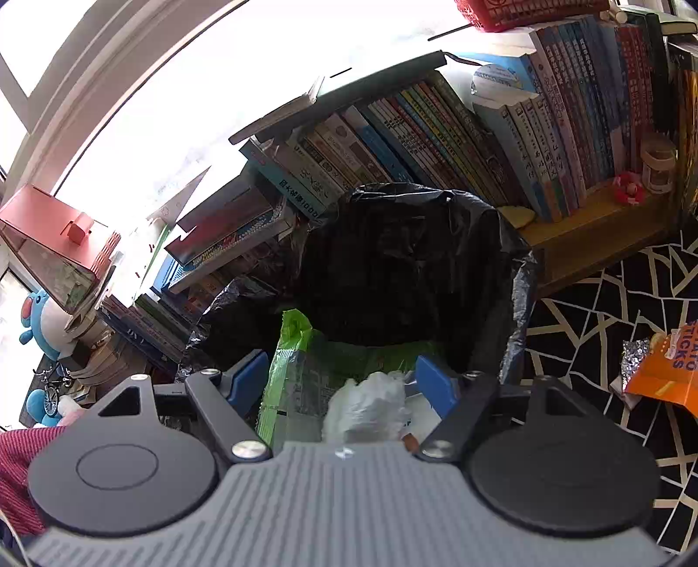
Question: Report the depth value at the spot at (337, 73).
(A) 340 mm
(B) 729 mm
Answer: (A) 340 mm

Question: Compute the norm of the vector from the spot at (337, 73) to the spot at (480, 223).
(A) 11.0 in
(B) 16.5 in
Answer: (A) 11.0 in

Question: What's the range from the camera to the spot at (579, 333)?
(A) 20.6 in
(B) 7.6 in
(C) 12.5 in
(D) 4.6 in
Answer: (C) 12.5 in

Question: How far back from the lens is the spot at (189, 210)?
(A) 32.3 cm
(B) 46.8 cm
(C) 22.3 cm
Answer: (A) 32.3 cm

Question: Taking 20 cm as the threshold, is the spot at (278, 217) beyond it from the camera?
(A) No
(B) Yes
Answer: (B) Yes

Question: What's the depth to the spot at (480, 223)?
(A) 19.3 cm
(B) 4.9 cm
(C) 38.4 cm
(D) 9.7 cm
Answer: (A) 19.3 cm

